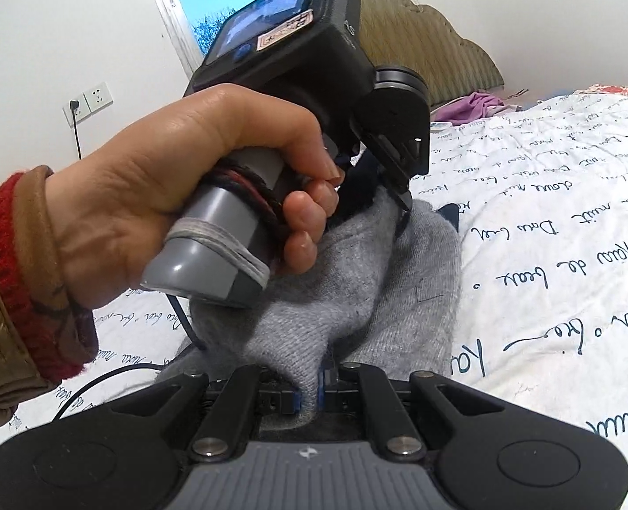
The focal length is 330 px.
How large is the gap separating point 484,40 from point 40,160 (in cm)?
241.3

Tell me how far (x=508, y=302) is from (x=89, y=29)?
1387mm

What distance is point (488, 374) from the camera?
146 mm

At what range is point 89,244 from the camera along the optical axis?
0.351 ft

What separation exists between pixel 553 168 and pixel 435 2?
1746 millimetres

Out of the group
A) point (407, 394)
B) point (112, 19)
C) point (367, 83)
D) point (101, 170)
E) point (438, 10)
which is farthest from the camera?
point (438, 10)

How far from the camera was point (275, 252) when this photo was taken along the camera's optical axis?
0.154 meters

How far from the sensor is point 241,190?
132 mm

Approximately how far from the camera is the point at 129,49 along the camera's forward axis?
34.43 inches

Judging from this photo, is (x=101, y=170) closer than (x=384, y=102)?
Yes

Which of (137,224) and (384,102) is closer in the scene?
(137,224)

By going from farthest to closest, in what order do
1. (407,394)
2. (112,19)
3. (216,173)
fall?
(112,19)
(216,173)
(407,394)

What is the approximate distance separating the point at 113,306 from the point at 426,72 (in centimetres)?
161.5

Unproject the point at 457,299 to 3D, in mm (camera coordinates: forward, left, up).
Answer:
(195, -91, -27)

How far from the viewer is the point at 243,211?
0.134 meters

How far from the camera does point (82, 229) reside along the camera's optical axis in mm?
105

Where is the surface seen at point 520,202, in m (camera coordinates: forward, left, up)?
(0.281, -0.205, 0.054)

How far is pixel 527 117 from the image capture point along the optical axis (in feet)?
1.851

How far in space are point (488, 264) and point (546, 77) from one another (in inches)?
80.52

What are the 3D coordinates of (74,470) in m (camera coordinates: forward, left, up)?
(0.037, 0.042, -0.037)

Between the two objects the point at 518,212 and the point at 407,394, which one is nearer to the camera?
the point at 407,394

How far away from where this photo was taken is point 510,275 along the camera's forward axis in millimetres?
205

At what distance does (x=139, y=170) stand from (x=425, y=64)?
1.678m
